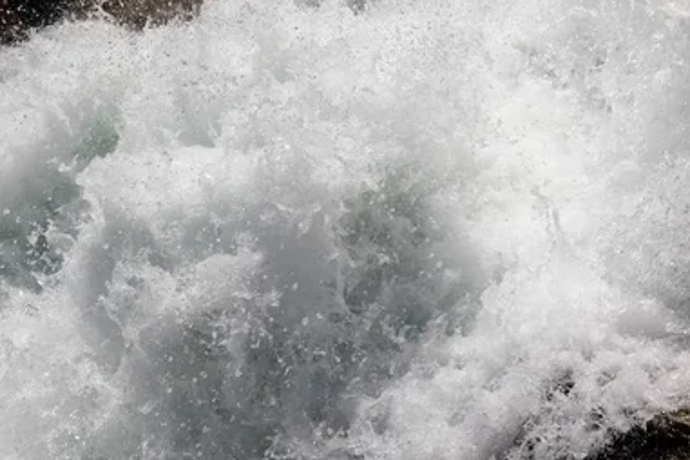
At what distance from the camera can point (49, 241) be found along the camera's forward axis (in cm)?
477

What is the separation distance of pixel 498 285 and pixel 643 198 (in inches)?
33.2

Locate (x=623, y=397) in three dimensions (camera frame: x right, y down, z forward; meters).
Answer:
(1.11, 0.67, 3.43)

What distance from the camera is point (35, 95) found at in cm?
532

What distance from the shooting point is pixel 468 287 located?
13.6 feet

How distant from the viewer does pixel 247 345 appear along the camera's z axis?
4046 mm

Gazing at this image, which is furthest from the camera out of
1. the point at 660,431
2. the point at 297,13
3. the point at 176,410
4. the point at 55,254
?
the point at 297,13

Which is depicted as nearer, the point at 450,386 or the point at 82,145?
the point at 450,386

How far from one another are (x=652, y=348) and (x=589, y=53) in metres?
2.08

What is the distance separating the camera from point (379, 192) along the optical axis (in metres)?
4.39

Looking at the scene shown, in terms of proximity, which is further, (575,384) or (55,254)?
(55,254)

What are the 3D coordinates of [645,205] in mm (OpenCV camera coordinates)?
(1445, -120, 4118)

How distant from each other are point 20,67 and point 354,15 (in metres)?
2.27

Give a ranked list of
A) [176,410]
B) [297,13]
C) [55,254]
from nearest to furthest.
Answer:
[176,410] < [55,254] < [297,13]

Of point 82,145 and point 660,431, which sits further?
point 82,145

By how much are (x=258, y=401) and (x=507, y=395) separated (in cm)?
116

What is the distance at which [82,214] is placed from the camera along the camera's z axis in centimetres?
479

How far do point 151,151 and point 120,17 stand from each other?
1.49 metres

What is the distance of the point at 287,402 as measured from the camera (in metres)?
3.97

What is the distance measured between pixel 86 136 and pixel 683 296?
3.48 metres

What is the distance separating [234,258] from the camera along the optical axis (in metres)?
4.17

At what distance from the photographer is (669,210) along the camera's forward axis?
3959 millimetres

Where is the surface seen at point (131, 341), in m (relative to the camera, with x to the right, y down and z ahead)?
(-1.05, 0.54, 4.10)
